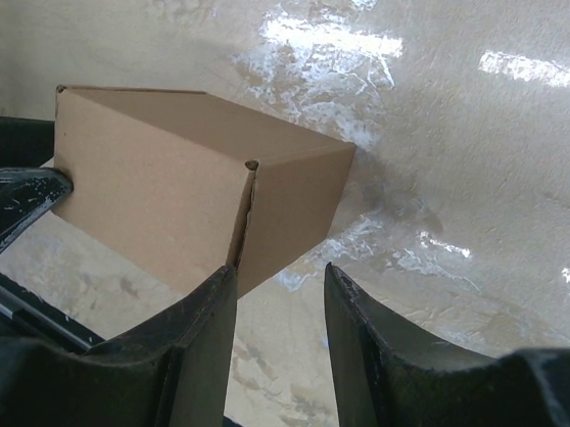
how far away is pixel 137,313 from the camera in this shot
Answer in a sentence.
Pixel 137,313 sits about 0.346 meters away.
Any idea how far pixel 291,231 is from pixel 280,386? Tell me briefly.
roughly 0.155 meters
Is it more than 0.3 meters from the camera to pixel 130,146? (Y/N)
N
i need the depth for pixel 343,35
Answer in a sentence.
The depth is 0.214 meters.
